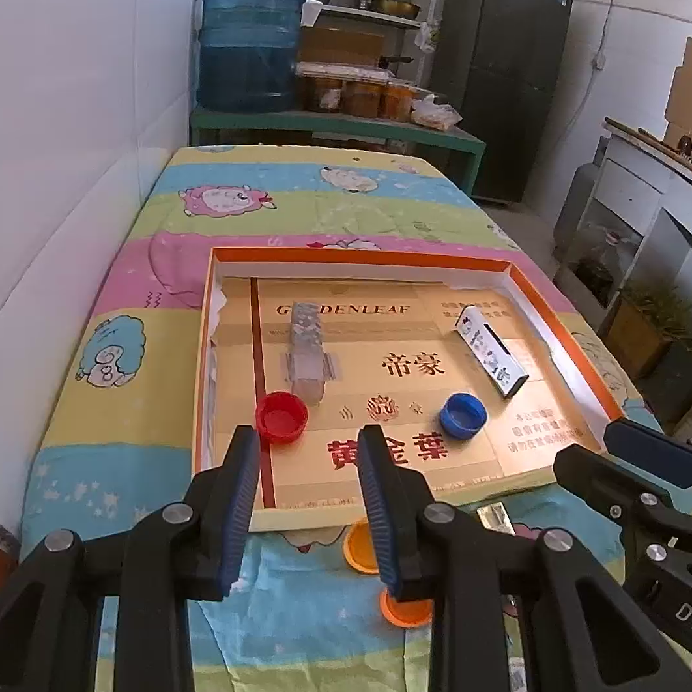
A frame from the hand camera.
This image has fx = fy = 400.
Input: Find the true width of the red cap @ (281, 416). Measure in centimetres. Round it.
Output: Best guess: 3 cm.
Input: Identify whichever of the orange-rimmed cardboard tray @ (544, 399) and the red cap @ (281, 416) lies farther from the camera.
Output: the orange-rimmed cardboard tray
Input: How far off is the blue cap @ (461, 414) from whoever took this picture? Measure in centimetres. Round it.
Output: The depth is 25 cm.
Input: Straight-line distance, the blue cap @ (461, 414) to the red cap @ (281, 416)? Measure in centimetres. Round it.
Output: Estimated: 12 cm.
